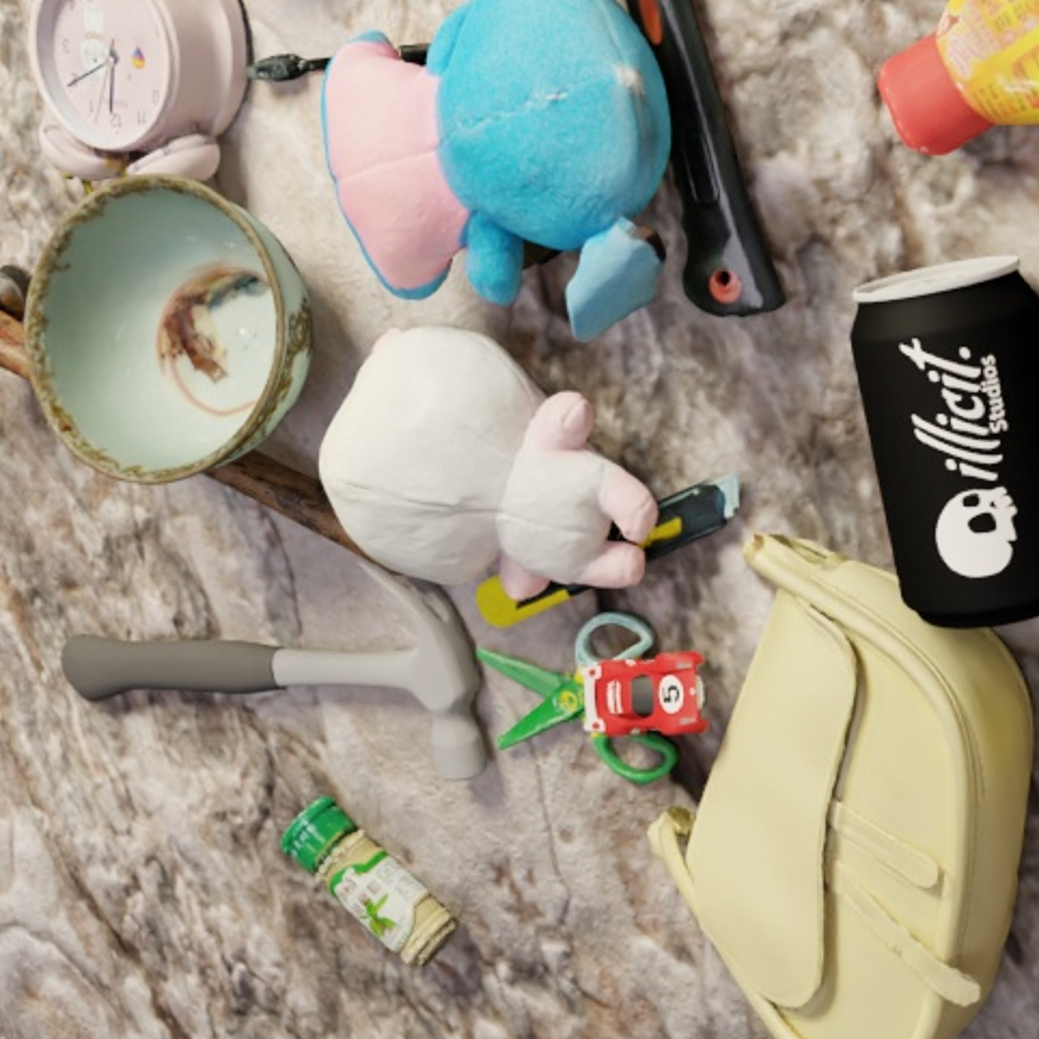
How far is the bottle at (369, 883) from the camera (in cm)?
113.3
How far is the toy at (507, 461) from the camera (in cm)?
97.9
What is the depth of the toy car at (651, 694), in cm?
96.7
